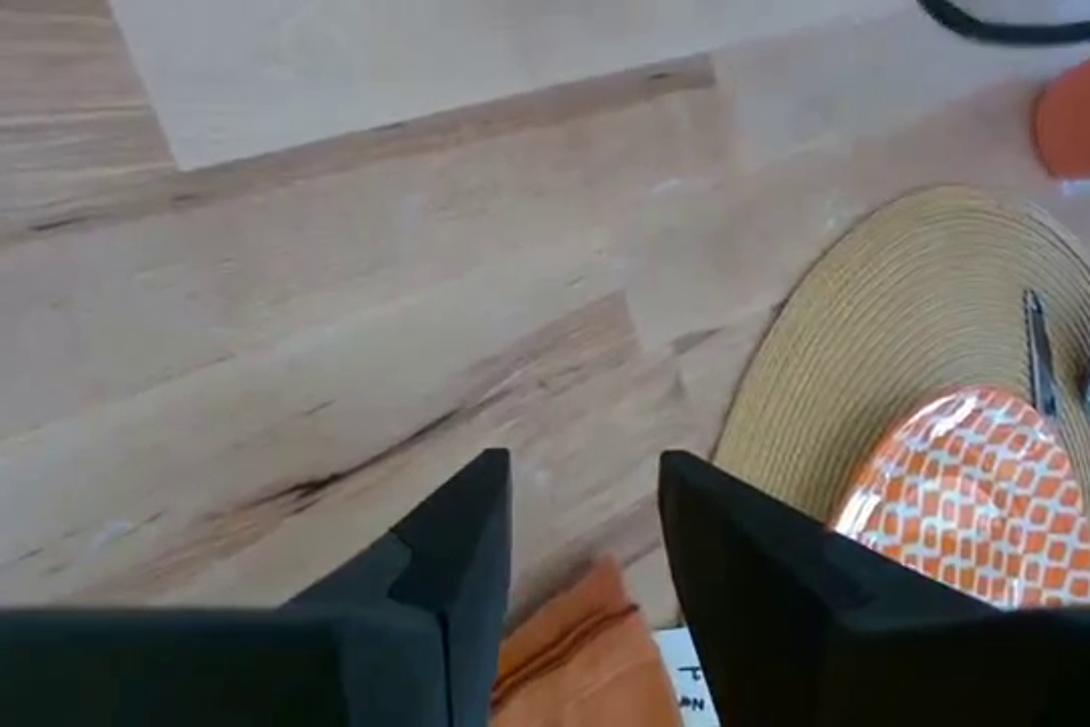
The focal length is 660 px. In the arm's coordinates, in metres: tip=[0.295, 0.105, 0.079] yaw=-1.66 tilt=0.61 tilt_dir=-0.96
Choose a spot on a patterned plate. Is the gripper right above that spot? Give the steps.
Patterned plate: pixel (963, 501)
Where the gripper would land: (436, 448)
Gap right in the image ≈ 0.235 m
Gap up in the image ≈ -0.032 m
Image right, in the arm's axes = (cos(yaw), sin(yaw)) = (cos(-1.66), sin(-1.66)) = (-0.089, -0.996)
Image up, in the arm's axes = (-sin(yaw), cos(yaw)) = (0.996, -0.089)
Move = gap right · image right + gap up · image up = 0.235 · (-0.089, -0.996) + (-0.032) · (0.996, -0.089) = (-0.053, -0.231) m
New position = tip + move = (0.295, 0.105) + (-0.053, -0.231) = (0.242, -0.126) m
Length of the move = √((-0.053)² + (-0.231)²) = 0.237 m
Lined up (within 0.02 m)? 0.237 ≥ 0.02, so no
